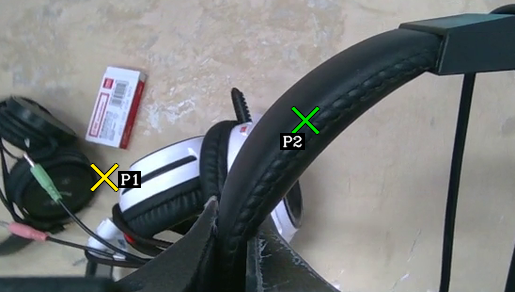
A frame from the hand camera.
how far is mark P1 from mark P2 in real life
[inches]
13.3 inches
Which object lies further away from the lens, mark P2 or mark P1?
mark P1
